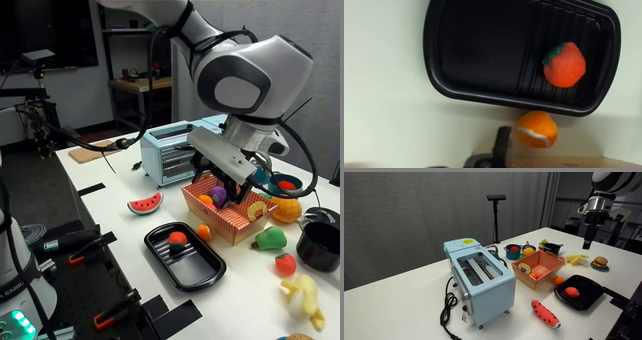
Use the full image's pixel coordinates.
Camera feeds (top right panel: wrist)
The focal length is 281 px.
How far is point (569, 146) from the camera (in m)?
0.431
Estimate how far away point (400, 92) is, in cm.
32.4
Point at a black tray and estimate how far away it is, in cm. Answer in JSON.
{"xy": [485, 46], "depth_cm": 34.4}
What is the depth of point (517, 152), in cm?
40.0
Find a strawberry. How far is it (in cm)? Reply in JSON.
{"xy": [565, 65], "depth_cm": 34.3}
